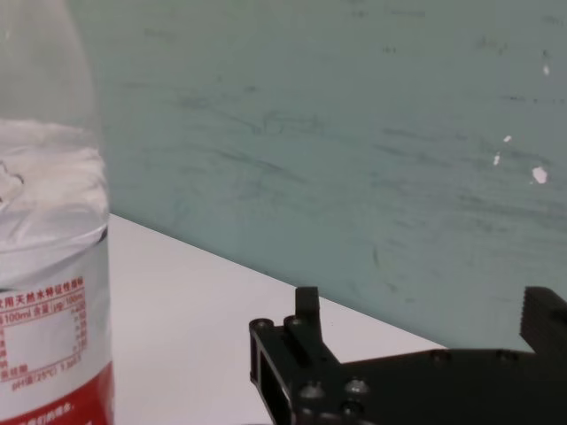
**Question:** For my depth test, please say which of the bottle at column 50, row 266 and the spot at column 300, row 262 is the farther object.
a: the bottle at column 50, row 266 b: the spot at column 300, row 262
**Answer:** b

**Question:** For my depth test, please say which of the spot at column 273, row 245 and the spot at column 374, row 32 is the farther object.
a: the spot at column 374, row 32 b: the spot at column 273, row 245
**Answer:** b

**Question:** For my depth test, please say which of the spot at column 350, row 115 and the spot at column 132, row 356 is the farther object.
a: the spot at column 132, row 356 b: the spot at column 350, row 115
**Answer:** b

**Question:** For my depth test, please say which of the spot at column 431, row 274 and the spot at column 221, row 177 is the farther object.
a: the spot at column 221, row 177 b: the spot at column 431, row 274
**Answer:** a

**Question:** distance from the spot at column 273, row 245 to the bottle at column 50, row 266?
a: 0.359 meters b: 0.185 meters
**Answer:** a

